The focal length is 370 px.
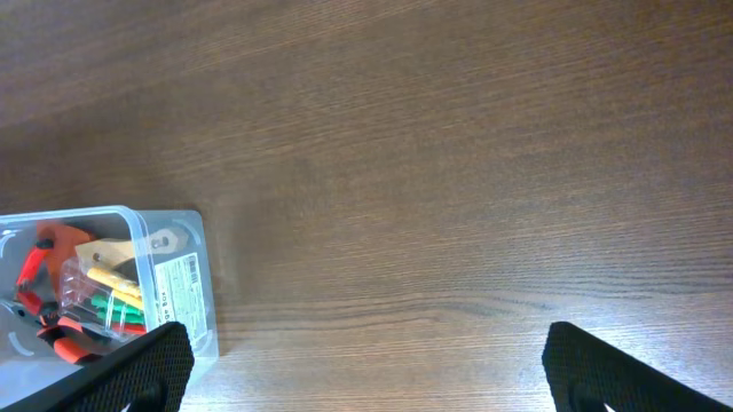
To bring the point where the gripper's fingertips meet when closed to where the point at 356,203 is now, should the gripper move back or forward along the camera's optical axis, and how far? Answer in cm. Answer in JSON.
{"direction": "forward", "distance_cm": 25.1}

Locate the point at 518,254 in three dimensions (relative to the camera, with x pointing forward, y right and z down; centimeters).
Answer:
(32.0, 13.4, 4.3)

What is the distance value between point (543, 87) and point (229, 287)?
1.138 ft

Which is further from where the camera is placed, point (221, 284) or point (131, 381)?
point (221, 284)

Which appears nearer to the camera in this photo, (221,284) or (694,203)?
(694,203)

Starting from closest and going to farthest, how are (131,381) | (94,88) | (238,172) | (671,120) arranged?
1. (131,381)
2. (671,120)
3. (238,172)
4. (94,88)

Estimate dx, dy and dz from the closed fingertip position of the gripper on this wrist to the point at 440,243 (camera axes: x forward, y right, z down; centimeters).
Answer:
(23.8, 6.9, 0.0)

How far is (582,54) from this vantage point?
300 mm

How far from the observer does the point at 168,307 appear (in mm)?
306

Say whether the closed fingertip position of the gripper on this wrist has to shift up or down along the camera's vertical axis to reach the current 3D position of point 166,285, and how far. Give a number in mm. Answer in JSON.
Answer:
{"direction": "down", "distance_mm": 32}

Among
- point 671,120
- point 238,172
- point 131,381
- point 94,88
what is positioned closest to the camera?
point 131,381

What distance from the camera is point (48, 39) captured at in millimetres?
407

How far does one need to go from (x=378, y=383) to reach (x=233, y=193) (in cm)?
23.3

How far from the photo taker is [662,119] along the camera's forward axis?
29.1 cm

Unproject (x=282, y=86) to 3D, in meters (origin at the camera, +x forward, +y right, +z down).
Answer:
(0.354, -0.077, -0.113)

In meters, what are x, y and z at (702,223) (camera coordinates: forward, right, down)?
(0.290, 0.268, 0.015)

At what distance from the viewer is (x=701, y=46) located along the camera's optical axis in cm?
28.3

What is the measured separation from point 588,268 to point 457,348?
13.1 centimetres

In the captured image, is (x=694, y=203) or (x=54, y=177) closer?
(x=694, y=203)

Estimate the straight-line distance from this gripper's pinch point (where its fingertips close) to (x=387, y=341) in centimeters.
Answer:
27.1

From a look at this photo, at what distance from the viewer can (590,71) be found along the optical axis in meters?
0.300

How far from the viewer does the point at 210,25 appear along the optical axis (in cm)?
36.6

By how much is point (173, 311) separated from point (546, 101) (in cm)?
36.0

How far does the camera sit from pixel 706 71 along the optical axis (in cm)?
28.3

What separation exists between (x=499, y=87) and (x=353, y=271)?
20.9 centimetres

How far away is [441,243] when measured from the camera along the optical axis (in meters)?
0.333

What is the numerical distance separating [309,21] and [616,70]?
0.873 ft
